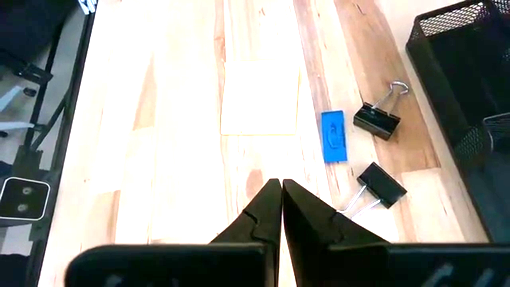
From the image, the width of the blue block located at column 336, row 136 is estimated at 0.02 m.
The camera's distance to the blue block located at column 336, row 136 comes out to 0.23 m.
